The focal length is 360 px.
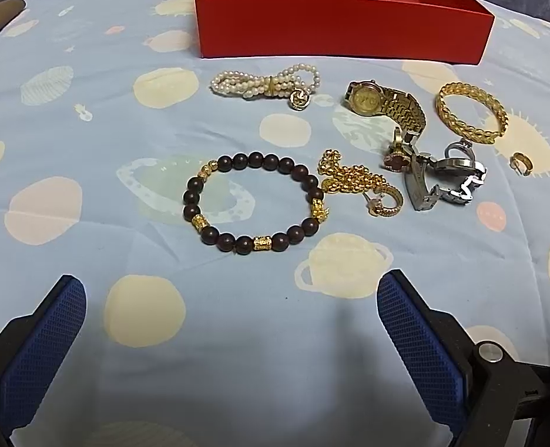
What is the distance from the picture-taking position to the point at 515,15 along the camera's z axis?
0.368 meters

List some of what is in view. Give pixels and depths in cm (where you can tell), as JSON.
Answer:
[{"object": "small gold earring", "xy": [525, 162], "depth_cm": 20.3}, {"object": "gold watch", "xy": [388, 101], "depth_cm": 21.3}, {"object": "pearl bracelet", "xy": [262, 84]}, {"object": "dark bead bracelet", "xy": [251, 202]}, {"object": "gold chain", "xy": [349, 179]}, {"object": "gold bangle", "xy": [469, 112]}]

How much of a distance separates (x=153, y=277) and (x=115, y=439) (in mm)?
72

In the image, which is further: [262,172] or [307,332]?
[262,172]

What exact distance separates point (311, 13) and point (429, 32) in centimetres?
9.8

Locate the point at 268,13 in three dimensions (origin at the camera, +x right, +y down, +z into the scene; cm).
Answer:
(-0.2, -14.2, 21.9)

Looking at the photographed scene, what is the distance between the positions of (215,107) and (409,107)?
12.4 cm

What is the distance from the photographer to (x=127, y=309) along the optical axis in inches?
5.55

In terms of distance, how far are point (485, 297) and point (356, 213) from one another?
7.8 centimetres

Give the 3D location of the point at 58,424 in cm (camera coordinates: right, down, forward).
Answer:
(-8.1, 8.3, 10.9)

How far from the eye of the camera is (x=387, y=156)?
187 millimetres

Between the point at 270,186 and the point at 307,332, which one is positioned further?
the point at 270,186

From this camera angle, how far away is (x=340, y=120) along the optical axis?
0.211m

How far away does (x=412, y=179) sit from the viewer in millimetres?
183

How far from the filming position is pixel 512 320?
0.144m

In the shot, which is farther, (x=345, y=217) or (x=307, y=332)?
(x=345, y=217)

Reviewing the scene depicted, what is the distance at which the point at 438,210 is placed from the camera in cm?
17.9

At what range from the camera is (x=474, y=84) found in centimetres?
25.0
